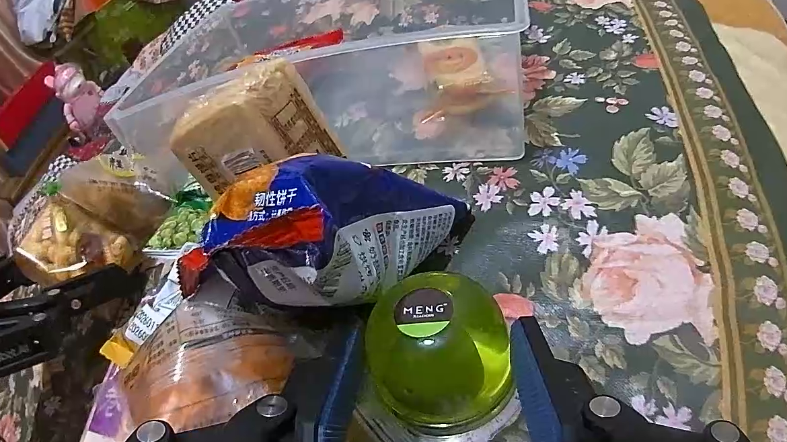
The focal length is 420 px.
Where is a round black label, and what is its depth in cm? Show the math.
Location: (425, 311)
Edge pixels: (393, 312), (452, 312)
Span in pixels = 452 - 393 = 59 px
Actual span ≈ 1.6 cm
Depth = focal length × actual span / span in pixels = 420 × 1.6 / 59 = 11.4 cm
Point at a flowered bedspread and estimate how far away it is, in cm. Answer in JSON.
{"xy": [656, 235], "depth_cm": 15.1}
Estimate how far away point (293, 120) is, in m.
0.16
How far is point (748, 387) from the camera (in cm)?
10.3
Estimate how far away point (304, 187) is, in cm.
9.7
